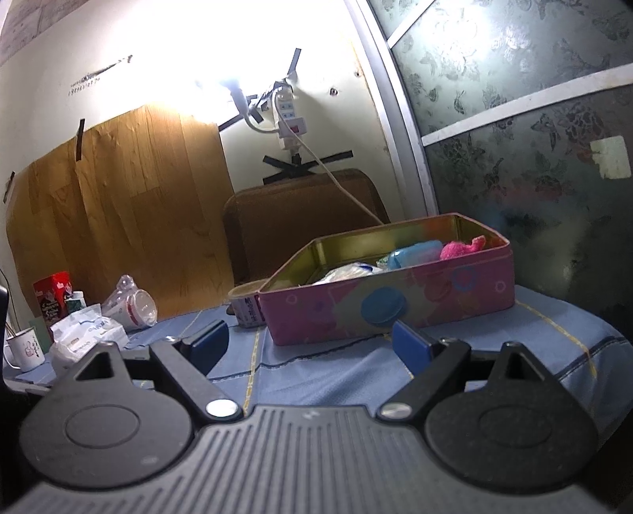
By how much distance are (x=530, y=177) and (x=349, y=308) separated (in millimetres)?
354

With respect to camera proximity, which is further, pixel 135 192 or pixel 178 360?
pixel 135 192

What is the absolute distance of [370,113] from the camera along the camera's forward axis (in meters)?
0.688

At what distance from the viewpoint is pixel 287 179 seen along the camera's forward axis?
0.671 metres

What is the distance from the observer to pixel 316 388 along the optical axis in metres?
0.237

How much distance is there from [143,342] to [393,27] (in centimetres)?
86.8

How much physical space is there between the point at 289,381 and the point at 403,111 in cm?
65.4

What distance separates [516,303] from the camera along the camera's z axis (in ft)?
0.856

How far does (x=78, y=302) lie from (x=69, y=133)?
0.468 m

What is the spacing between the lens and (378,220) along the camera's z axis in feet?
2.040

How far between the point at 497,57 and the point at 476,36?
5.8 centimetres

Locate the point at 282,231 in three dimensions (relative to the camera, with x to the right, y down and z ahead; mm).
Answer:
(-57, -48, 642)

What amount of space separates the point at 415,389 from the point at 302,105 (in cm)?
71.9

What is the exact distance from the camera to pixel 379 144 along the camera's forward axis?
701 millimetres

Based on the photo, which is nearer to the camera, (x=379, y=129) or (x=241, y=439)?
(x=241, y=439)

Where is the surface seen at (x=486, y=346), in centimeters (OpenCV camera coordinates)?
(15.7, 8.3, 21.7)

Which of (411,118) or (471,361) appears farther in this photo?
(411,118)

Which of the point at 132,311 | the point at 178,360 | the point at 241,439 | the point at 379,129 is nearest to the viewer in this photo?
the point at 241,439

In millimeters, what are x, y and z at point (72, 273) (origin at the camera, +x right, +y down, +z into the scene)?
(-639, 55, 611)

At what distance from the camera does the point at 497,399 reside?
5.2 cm

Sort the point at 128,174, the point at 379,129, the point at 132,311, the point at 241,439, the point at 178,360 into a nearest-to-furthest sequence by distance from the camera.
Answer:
1. the point at 241,439
2. the point at 178,360
3. the point at 132,311
4. the point at 128,174
5. the point at 379,129

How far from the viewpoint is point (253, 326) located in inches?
16.44

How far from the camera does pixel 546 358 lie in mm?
170
